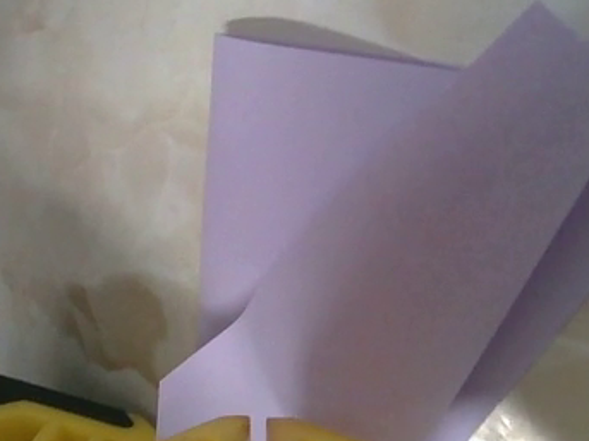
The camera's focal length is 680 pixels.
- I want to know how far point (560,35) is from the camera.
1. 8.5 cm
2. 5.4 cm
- 1
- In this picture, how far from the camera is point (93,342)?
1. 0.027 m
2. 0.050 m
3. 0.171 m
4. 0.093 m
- 3
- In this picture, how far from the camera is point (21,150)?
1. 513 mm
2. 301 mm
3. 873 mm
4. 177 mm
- 4
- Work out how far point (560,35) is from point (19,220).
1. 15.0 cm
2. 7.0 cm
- 1
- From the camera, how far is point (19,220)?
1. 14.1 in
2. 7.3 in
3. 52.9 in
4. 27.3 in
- 2
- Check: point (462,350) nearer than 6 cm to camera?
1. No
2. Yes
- 1
